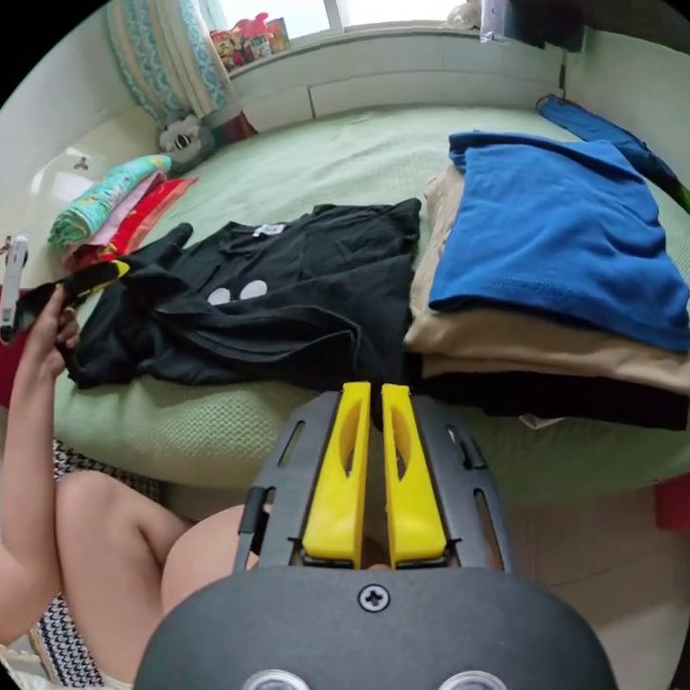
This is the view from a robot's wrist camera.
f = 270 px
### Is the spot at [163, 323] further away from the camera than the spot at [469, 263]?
Yes.

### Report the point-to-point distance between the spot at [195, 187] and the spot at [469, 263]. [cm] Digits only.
118.9

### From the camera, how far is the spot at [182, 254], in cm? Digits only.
52.2

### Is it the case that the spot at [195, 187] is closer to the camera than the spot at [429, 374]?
No.

